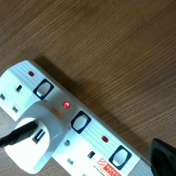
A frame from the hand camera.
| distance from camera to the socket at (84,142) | 16.5 cm |
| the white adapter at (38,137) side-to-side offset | left 3.1 cm |
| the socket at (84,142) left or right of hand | right |
